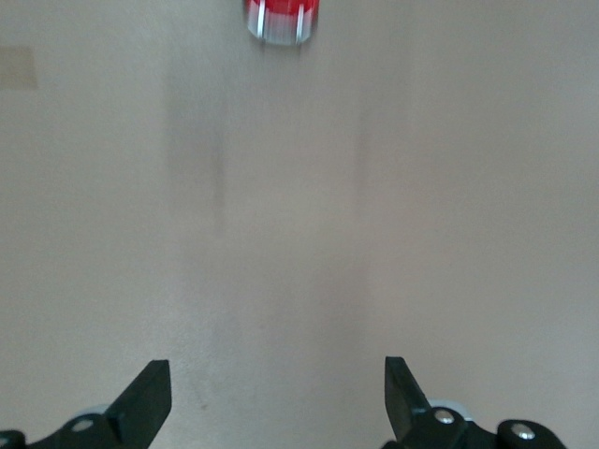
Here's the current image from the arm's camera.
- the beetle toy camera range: 0.222 m
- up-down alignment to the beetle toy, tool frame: 0.184 m up
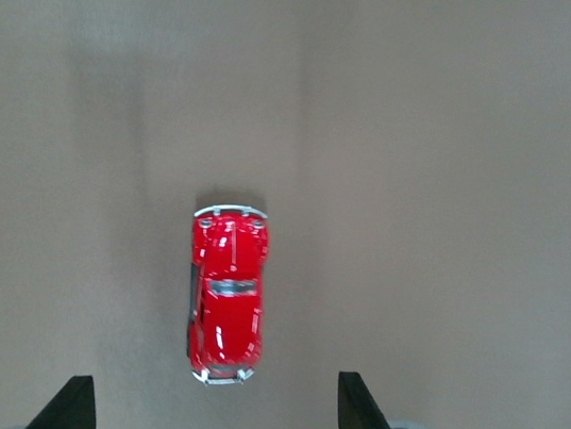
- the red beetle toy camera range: 0.228 m
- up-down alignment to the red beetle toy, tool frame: 0.018 m up
